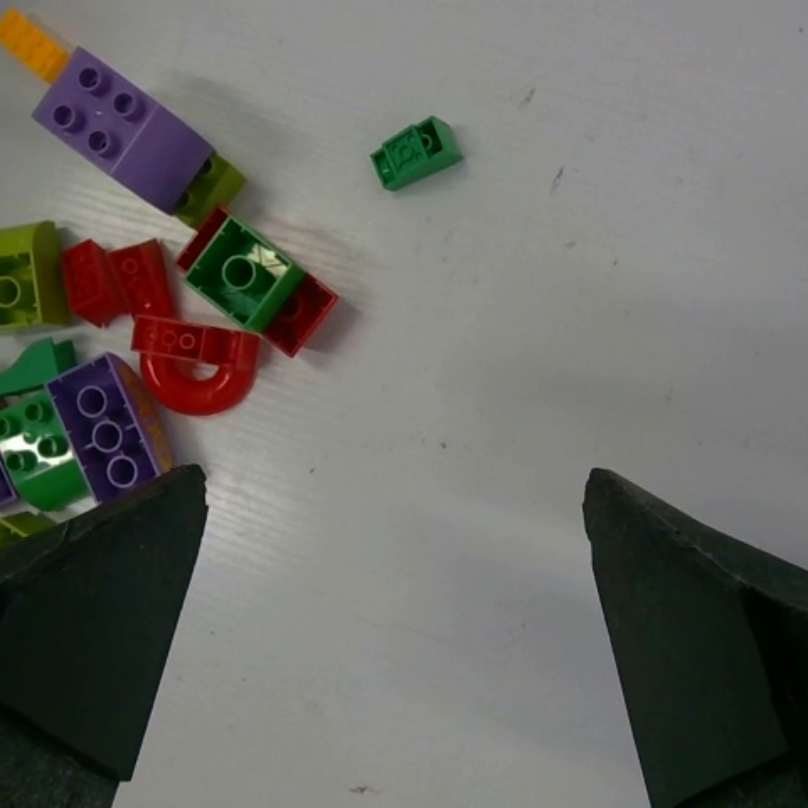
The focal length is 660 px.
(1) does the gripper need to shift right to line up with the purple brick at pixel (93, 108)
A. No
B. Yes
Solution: A
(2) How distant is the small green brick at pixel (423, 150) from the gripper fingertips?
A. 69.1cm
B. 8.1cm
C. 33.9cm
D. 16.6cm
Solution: D
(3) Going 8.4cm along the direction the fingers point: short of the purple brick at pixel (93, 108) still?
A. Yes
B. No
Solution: A
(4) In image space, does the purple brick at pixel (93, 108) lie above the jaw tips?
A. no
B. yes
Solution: B
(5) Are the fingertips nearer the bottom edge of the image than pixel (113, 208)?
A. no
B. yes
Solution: B
